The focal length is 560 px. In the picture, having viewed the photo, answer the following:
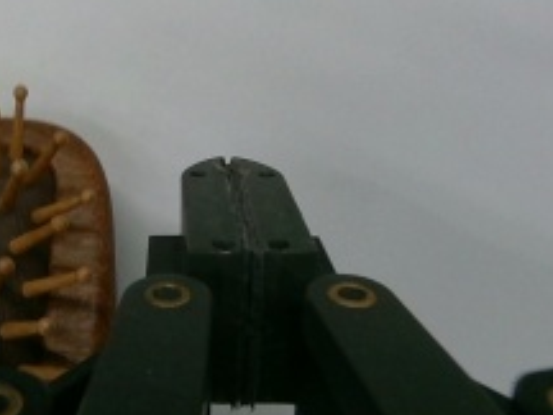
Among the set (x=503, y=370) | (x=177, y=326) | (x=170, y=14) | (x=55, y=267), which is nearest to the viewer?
(x=177, y=326)

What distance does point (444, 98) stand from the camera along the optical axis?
157mm

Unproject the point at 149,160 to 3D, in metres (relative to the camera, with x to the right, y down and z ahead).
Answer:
(-0.032, -0.012, 0.137)

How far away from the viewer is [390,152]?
0.487 feet

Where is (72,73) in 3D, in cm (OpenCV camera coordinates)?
(-5.5, -3.6, 14.2)

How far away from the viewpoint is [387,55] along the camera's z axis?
16.0 centimetres

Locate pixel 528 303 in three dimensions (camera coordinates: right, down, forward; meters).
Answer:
(0.056, 0.021, 0.140)

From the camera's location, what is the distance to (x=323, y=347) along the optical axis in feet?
0.22

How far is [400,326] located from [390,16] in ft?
0.40

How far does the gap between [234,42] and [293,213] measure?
8.5cm

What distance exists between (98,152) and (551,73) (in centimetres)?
12.6

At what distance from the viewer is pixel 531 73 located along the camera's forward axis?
165mm

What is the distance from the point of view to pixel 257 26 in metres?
0.16

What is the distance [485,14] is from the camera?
17.1cm

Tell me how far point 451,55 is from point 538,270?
62 mm

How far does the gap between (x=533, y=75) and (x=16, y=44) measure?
14.3 centimetres

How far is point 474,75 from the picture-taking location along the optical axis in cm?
16.2

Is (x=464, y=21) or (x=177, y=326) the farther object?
(x=464, y=21)

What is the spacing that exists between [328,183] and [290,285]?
69 mm

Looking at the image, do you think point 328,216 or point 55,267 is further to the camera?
point 328,216

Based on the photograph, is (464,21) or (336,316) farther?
(464,21)

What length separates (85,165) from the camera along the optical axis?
0.387 ft

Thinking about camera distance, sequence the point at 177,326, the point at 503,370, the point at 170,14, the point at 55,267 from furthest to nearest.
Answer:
the point at 170,14 → the point at 503,370 → the point at 55,267 → the point at 177,326
